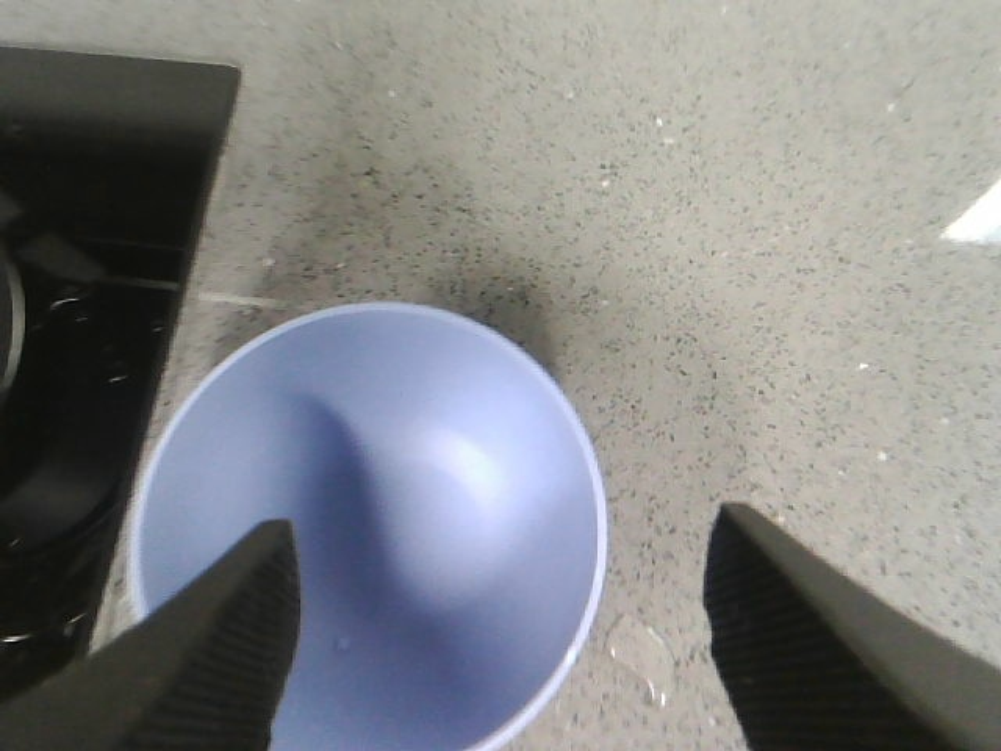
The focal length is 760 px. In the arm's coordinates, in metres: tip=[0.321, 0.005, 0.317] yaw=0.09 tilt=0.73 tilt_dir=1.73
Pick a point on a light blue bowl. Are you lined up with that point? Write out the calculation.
Light blue bowl: pixel (429, 465)
Where the gripper would land if lowered straight down: (538, 613)
Error right in the image: about -0.043 m
Error up in the image: about 0.059 m
Image right, in the arm's axes = (cos(yaw), sin(yaw)) = (cos(0.09), sin(0.09)) = (0.996, 0.090)
Image up, in the arm's axes = (-sin(yaw), cos(yaw)) = (-0.090, 0.996)
Move = error right * image right + error up * image up = -0.043 * (0.996, 0.090) + 0.059 * (-0.090, 0.996) = (-0.048, 0.055) m
Target = tip + move = (0.321, 0.005) + (-0.048, 0.055) = (0.273, 0.060) m
Length of the move = sqrt((-0.048)^2 + 0.055^2) = 0.073 m
Lined up (within 0.02 m)? 0.073 >= 0.02, so no
